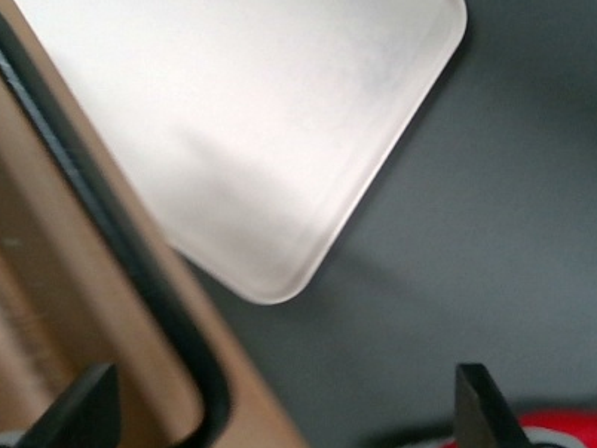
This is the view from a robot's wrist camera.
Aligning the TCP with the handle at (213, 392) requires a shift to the left.
